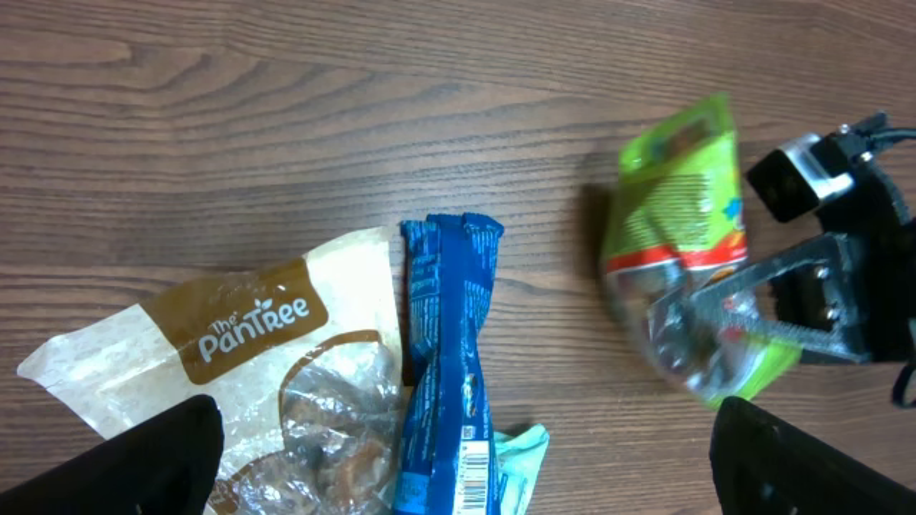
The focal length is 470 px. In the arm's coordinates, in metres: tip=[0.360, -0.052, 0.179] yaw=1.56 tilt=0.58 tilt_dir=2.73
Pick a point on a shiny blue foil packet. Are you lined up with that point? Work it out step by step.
Shiny blue foil packet: at (450, 474)
Going straight down, the gripper lands at: (383, 342)
Error right in the image ≈ 0.030 m
Error up in the image ≈ -0.060 m
Image right, in the arm's axes = (cos(yaw), sin(yaw)) = (cos(1.56), sin(1.56)) = (0.011, 1.000)
Image up, in the arm's axes = (-sin(yaw), cos(yaw)) = (-1.000, 0.011)
Move = error right * image right + error up * image up = 0.030 * (0.011, 1.000) + (-0.060) * (-1.000, 0.011) = (0.060, 0.029) m
New position = tip + move = (0.360, -0.052) + (0.060, 0.029) = (0.420, -0.023) m
Length of the move = sqrt(0.060^2 + 0.029^2) = 0.067 m
Lined up (within 0.02 m)? 0.067 >= 0.02, so no
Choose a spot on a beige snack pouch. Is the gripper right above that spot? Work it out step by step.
Beige snack pouch: at (275, 338)
Going straight down, the gripper lands at: (383, 342)
Error right in the image ≈ -0.054 m
Error up in the image ≈ 0.004 m
Image right, in the arm's axes = (cos(yaw), sin(yaw)) = (cos(1.56), sin(1.56)) = (0.011, 1.000)
Image up, in the arm's axes = (-sin(yaw), cos(yaw)) = (-1.000, 0.011)
Move = error right * image right + error up * image up = -0.054 * (0.011, 1.000) + 0.004 * (-1.000, 0.011) = (-0.005, -0.054) m
New position = tip + move = (0.360, -0.052) + (-0.005, -0.054) = (0.355, -0.106) m
Length of the move = sqrt((-0.005)^2 + (-0.054)^2) = 0.054 m
Lined up (within 0.02 m)? 0.054 >= 0.02, so no
